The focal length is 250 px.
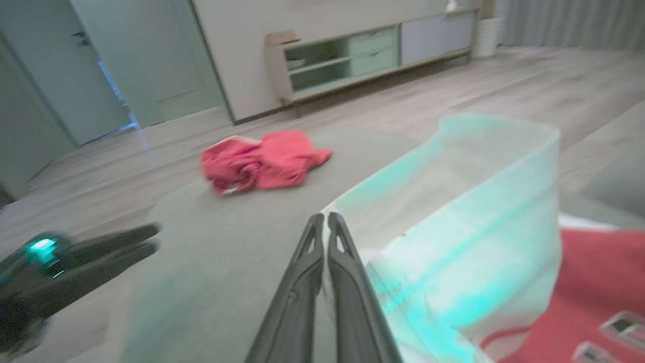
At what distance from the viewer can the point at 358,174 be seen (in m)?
0.363

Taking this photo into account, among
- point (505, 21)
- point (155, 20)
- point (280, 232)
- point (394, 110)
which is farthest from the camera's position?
point (505, 21)

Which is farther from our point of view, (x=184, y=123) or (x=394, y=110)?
(x=184, y=123)

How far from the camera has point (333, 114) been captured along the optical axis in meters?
1.887

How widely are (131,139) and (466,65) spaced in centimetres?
349.6

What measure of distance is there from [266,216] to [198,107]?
327.5 centimetres

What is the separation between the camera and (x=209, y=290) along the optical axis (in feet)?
0.818

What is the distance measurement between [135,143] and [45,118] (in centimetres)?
107.1

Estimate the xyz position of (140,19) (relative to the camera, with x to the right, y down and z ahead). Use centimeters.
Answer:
(-184.6, -184.6, 241.7)

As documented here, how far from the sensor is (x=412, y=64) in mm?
2167

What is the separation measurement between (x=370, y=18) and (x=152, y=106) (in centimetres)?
251.2

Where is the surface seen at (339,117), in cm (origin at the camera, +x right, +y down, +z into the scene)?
(12.0, -62.2, 182.5)

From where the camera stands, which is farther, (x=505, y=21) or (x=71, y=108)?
(x=505, y=21)

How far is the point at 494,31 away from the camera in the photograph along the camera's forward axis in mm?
2432

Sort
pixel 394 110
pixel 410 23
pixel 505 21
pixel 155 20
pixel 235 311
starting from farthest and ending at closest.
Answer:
pixel 505 21, pixel 155 20, pixel 410 23, pixel 394 110, pixel 235 311

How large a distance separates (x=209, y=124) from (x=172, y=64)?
102.0cm

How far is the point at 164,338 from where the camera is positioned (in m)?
0.224

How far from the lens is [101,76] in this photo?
2.586 m

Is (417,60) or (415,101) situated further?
(417,60)

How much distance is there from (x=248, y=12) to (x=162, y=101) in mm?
1701

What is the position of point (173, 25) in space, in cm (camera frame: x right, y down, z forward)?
(-157.8, -185.9, 255.0)

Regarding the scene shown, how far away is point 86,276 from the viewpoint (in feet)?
0.549

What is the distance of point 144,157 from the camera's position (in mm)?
1967
